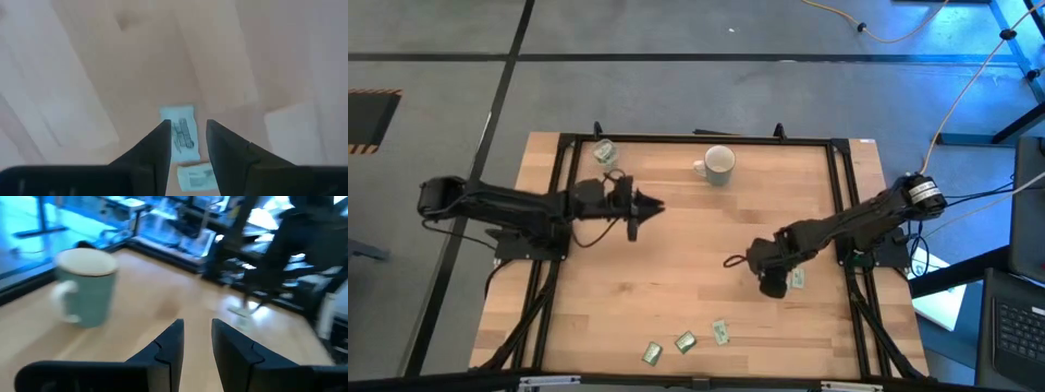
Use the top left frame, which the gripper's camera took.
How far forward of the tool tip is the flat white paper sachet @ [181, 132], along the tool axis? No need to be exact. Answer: 6 cm
